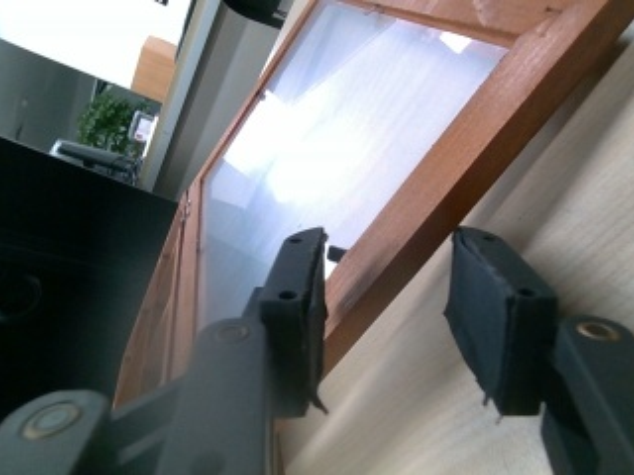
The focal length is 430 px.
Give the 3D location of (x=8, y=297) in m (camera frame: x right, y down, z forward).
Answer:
(-1.020, 0.201, 1.512)

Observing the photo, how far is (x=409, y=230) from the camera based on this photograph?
92mm

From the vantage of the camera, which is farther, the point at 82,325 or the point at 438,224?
the point at 82,325

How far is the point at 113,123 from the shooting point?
466.7cm

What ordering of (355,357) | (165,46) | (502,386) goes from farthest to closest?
(165,46)
(355,357)
(502,386)

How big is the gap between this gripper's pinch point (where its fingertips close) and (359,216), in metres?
0.070

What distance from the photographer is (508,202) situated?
11.1 centimetres

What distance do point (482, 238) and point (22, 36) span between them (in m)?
5.655

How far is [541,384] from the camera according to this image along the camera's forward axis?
0.069 meters

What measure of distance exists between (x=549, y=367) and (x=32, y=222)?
1.718 meters

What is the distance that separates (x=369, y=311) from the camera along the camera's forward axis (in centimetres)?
9.9

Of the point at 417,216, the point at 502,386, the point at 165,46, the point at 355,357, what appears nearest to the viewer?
the point at 502,386

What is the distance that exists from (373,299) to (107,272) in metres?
1.686

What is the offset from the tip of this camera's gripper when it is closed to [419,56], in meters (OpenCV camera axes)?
(0.024, -0.081, 0.062)

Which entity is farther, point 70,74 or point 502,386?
point 70,74

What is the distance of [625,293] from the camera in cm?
7.8

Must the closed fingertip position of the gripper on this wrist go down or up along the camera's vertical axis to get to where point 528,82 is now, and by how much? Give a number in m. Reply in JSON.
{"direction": "up", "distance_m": 0.036}

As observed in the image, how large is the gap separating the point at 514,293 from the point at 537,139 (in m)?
0.060

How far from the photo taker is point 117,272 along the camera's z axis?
1606mm

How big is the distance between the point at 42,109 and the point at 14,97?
259 millimetres

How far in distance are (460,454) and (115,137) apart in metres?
5.167

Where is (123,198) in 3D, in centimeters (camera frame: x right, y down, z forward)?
(-64.7, -13.0, 150.5)

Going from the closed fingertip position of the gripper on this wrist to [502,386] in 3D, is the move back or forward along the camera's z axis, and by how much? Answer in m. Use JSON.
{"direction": "back", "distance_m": 0.041}

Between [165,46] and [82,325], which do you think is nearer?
[82,325]

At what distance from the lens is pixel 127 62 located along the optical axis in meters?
4.626

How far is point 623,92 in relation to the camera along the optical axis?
8.9 centimetres

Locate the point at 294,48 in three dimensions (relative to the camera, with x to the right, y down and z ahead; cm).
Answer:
(-1.9, -16.3, 37.2)
